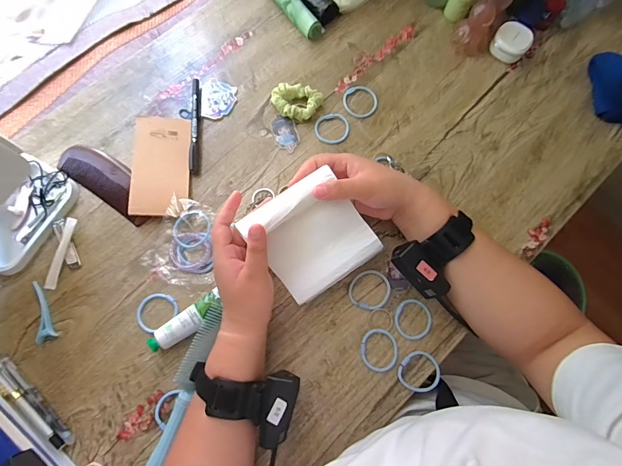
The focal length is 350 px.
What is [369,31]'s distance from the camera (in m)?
0.540

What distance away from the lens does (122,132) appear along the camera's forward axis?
1.607 feet

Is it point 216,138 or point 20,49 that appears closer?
point 216,138

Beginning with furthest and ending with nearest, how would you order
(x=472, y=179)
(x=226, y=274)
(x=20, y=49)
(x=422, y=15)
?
(x=20, y=49)
(x=422, y=15)
(x=472, y=179)
(x=226, y=274)

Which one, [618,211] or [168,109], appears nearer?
[168,109]

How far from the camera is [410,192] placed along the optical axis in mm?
399

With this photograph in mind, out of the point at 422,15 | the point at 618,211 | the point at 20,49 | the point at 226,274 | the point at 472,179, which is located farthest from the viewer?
the point at 618,211

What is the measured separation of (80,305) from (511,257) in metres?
0.512

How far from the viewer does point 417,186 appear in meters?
0.402

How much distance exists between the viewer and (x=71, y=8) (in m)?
0.723

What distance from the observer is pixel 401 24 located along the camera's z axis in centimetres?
54.8

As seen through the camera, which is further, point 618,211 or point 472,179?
point 618,211

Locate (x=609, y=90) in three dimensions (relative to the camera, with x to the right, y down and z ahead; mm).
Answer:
(411, -196, 484)

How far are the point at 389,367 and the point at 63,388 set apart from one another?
1.256ft

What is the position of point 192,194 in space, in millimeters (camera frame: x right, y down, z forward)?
(-158, -51, 468)

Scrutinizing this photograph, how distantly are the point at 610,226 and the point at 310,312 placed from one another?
1.242 meters

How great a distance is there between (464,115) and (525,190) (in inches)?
5.38

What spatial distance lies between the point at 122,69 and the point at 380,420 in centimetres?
58.8

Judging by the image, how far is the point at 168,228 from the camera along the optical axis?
43.9 cm

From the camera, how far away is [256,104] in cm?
50.5

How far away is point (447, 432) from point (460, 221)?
22.0 centimetres

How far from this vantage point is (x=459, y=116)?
512 mm

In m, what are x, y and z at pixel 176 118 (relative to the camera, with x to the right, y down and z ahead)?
(-0.185, -0.158, 0.485)
